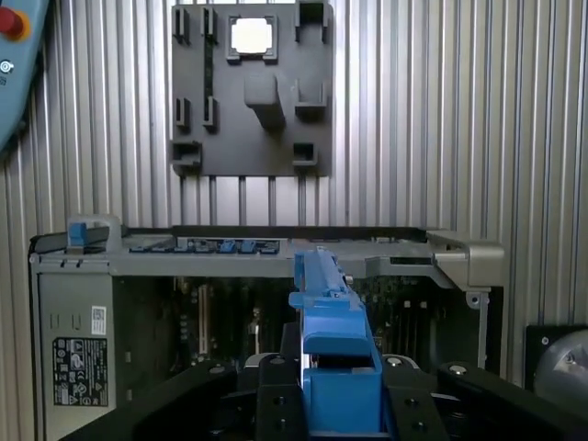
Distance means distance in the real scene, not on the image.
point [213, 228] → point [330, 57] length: 26.5 cm
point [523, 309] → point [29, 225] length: 66.9 cm
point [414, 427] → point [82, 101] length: 54.0 cm
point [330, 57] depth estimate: 46.5 cm
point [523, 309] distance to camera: 48.0 cm
